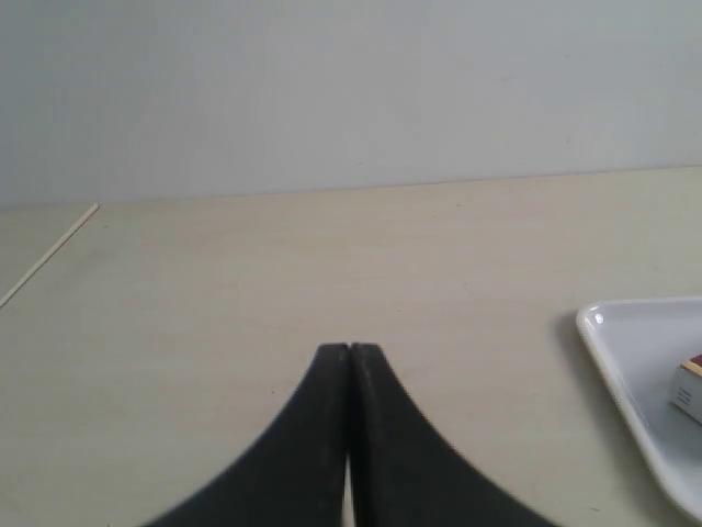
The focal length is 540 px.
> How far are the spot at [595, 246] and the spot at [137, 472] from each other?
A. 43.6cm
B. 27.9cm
A. 43.6cm
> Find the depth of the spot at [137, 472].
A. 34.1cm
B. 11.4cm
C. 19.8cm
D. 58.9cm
A. 34.1cm
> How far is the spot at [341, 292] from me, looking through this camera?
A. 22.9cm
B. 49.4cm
B. 49.4cm
